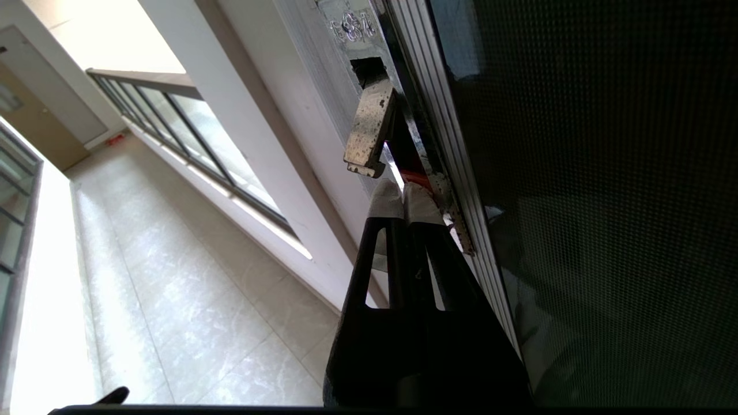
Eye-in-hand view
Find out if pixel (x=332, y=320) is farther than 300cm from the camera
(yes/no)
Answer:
No
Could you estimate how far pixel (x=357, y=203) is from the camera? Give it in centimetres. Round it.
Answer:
80cm or so.
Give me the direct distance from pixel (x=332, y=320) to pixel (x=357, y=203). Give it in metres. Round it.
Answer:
They're about 1.25m apart.
